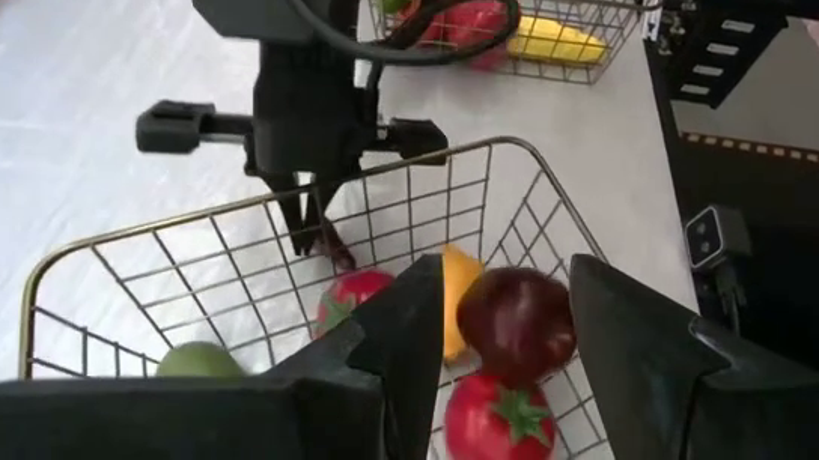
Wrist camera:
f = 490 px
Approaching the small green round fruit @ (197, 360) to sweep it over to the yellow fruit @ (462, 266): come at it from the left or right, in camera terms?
left

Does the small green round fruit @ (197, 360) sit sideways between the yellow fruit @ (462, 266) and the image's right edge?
no

